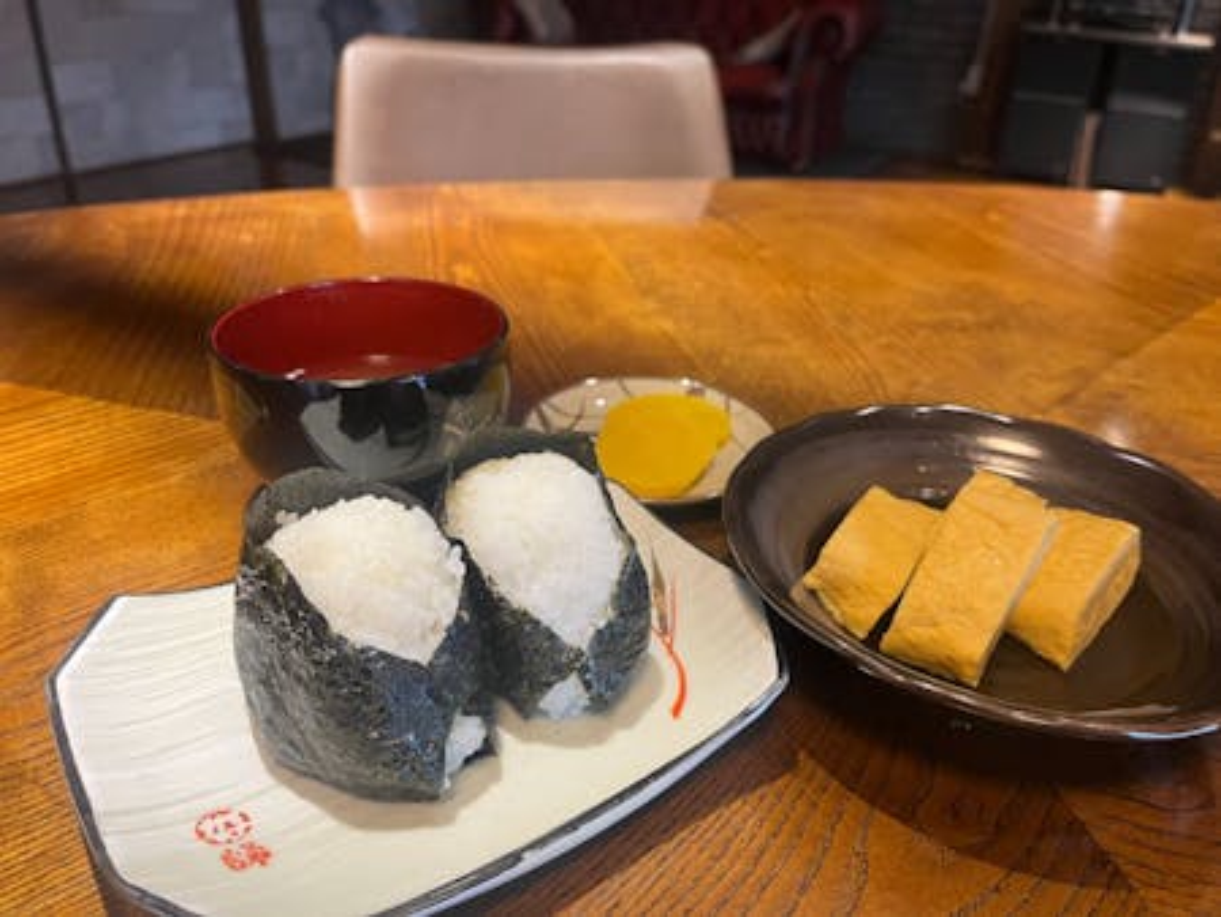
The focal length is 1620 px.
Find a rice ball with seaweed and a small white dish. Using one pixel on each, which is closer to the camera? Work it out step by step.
Rice ball with seaweed: pixel (359, 638), depth ≈ 45.3 cm
Small white dish: pixel (622, 389), depth ≈ 67.8 cm
Compare the depths: 45.3 < 67.8
Closer to the camera: rice ball with seaweed
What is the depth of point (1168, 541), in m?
0.559
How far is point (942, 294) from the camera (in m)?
0.821
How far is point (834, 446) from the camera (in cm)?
59.8
